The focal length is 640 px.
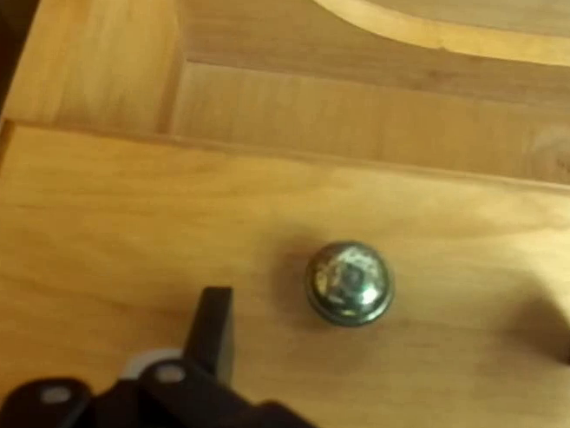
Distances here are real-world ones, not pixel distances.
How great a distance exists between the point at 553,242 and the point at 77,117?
0.161 metres

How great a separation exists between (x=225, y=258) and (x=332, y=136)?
208 mm

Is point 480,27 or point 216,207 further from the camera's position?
point 480,27

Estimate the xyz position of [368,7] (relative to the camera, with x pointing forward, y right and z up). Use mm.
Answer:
(343, 44, 109)

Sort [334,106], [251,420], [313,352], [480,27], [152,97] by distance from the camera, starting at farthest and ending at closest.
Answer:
[334,106] → [480,27] → [152,97] → [313,352] → [251,420]

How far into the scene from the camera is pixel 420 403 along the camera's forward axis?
6.25 inches

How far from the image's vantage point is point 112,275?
0.172 m

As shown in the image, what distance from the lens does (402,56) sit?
1.166 ft

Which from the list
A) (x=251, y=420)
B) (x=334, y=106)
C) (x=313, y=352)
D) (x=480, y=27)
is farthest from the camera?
(x=334, y=106)

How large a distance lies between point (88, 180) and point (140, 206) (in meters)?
0.017

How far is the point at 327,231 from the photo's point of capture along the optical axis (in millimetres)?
176

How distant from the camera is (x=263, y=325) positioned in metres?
0.167

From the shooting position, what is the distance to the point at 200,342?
0.128m

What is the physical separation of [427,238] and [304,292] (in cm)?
3.7

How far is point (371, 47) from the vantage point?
0.352m

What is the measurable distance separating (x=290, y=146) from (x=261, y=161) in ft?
0.606

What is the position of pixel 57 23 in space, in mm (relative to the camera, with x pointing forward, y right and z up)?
(223, -79, 66)

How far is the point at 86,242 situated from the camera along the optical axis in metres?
0.176

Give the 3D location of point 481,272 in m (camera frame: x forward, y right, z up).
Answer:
(0.171, 0.053, -0.016)

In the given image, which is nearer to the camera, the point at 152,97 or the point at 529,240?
the point at 529,240

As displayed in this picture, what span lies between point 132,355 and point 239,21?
0.233m

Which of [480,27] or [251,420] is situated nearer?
[251,420]

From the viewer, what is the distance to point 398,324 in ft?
0.546
